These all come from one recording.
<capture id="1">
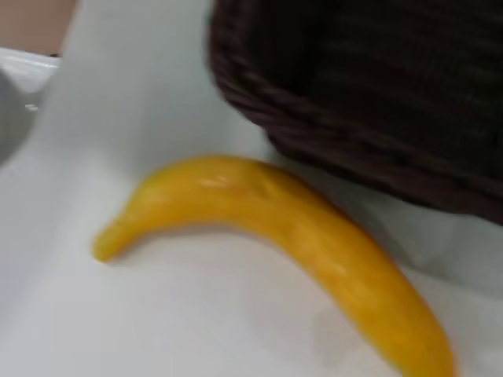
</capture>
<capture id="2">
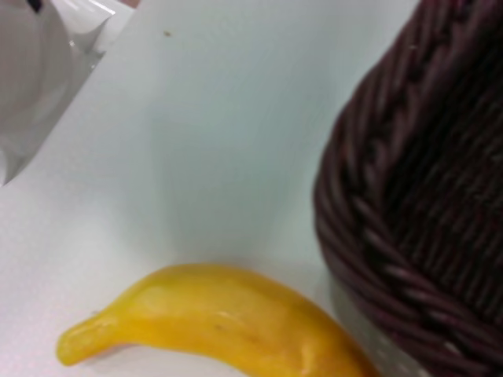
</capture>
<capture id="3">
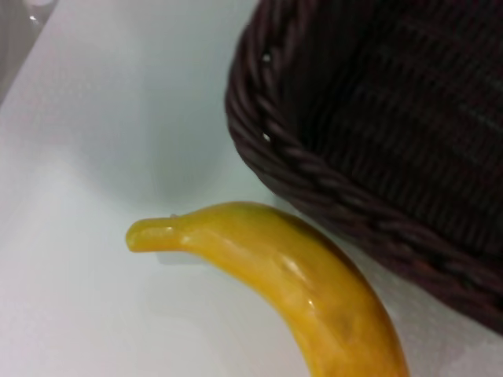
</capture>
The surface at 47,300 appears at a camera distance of 0.244 m.
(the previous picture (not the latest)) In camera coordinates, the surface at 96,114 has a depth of 0.243 m.
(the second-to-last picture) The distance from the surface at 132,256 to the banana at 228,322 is 0.066 m.
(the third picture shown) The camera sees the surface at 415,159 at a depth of 0.233 m.
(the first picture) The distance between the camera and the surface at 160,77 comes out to 0.303 m.
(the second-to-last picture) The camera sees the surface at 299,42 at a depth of 0.249 m.
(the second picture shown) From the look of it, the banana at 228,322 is 0.186 m from the camera.
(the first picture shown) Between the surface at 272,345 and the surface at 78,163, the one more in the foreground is the surface at 272,345.
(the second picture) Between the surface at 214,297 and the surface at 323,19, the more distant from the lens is the surface at 323,19.
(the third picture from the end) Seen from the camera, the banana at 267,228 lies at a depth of 0.242 m.
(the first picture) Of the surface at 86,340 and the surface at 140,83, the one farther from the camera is the surface at 140,83.
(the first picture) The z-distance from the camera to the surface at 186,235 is 0.268 m.
